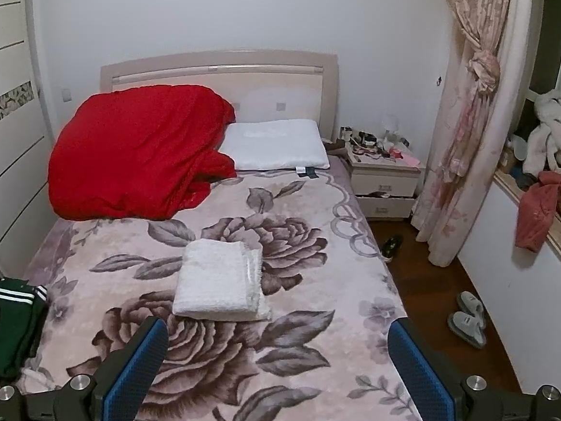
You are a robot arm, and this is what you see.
Operator: the folded white fluffy garment broader than 20 centimeters
Robot: yes
